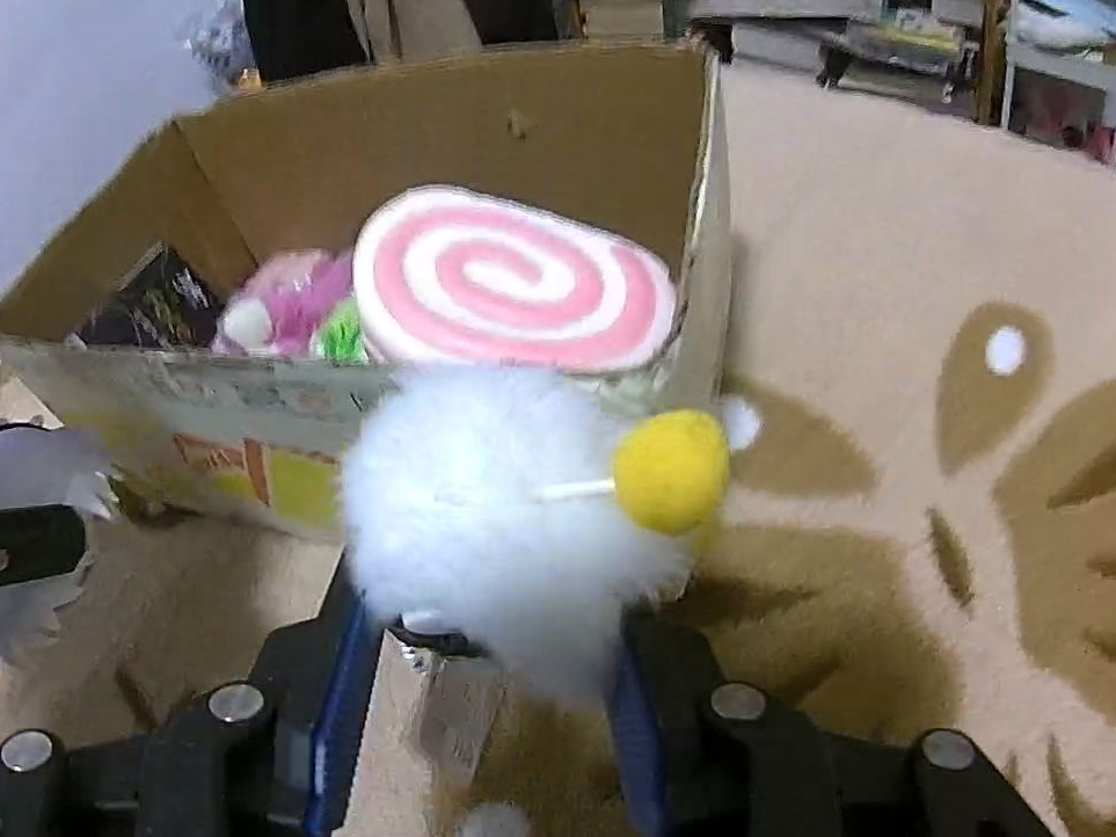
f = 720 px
With the camera turned upside down around its lens axis, which side of the white fluffy toy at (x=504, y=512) would the yellow pompom be on, left or right? Answer: left
If you set aside whichever of the yellow pompom and the pink swirl is farther from the camera, is the pink swirl what remains? Answer: no
Using pixel coordinates with the origin at the top-left corner, does the yellow pompom have a smaller x value than the white fluffy toy? Answer: no
